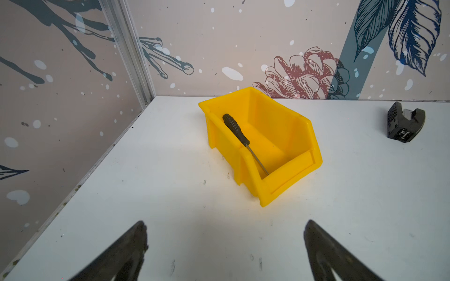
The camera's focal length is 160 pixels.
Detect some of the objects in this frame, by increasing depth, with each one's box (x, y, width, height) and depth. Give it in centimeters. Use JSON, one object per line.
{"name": "yellow plastic bin", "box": [199, 87, 123, 120], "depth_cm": 28.2}
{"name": "black plastic part", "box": [387, 102, 38, 41], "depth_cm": 29.6}
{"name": "black plastic part", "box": [223, 114, 27, 32], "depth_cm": 30.0}

